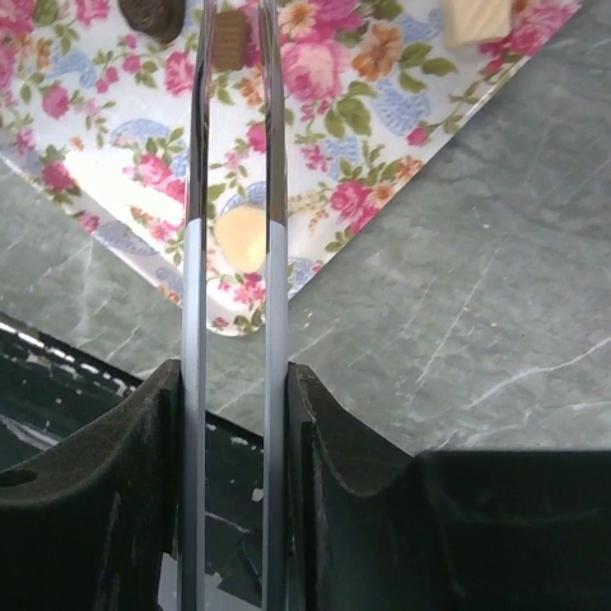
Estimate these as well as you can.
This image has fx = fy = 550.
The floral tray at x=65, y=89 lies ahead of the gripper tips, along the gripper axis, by 178 mm.
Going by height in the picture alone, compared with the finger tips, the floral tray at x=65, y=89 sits higher.
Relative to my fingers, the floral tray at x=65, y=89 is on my left.
